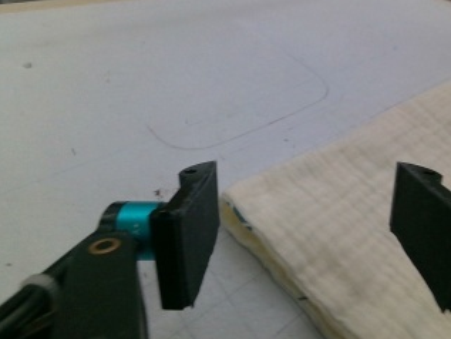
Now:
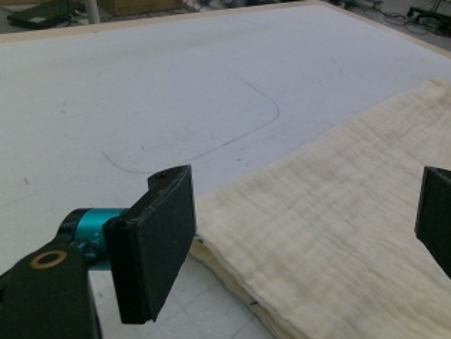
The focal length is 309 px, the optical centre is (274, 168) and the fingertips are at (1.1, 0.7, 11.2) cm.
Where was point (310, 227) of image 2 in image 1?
[364, 219]
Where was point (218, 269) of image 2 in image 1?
[265, 259]
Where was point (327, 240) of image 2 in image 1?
[382, 234]
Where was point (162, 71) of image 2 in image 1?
[207, 42]
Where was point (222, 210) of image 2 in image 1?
[271, 195]
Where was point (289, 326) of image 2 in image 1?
[342, 329]
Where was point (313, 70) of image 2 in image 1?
[365, 46]
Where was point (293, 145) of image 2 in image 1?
[344, 128]
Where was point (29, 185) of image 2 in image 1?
[76, 156]
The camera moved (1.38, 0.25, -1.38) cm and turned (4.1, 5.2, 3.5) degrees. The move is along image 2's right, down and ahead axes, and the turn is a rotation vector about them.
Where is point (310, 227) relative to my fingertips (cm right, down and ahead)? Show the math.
In image 1: (364, 219)
Lens distortion: small
Corrected for the turn = (364, 219) rotated by (-4.1, -5.2, -3.5) degrees = (339, 236)
Shift in x = 339 - 310 = 29 px
Pixels from centre = 339 - 274 = 65 px
Depth = (focal length * move right - pixels from centre * move ahead) / shift = (309 * 1.38 - 65 * (-1.38)) / 29 = (426.42 - (-89.7)) / 29 = 516.12 / 29 = 17.8 cm
Right of the camera = (x - centre x) * depth / focal length = (310 - 274) * 17.8 / 309 = 2.1 cm
Down from the camera = (y - centre y) * depth / focal length = (227 - 168) * 17.8 / 309 = 3.4 cm
Offset = (right, down, depth) - fingertips = (2.1, 3.4, 17.8) - (1.1, 0.7, 11.2) = (1.0, 2.7, 6.6) cm
Between the fingers? no
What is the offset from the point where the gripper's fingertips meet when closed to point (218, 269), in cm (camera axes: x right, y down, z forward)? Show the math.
In image 1: (265, 259)
Lens distortion: small
Corrected for the turn = (265, 259) rotated by (-4.1, -5.2, -3.5) degrees = (243, 285)
Shift in x = 243 - 218 = 25 px
Pixels from centre = 243 - 274 = -31 px
Depth = (focal length * move right - pixels from centre * move ahead) / shift = (309 * 1.38 - (-31) * (-1.38)) / 25 = (426.42 - 42.78) / 25 = 383.64 / 25 = 15.3 cm
Right of the camera = (x - centre x) * depth / focal length = (218 - 274) * 15.3 / 309 = -2.8 cm
Down from the camera = (y - centre y) * depth / focal length = (269 - 168) * 15.3 / 309 = 5.0 cm
Offset = (right, down, depth) - fingertips = (-2.8, 5.0, 15.3) - (1.1, 0.7, 11.2) = (-3.9, 4.3, 4.1) cm
Between the fingers? no
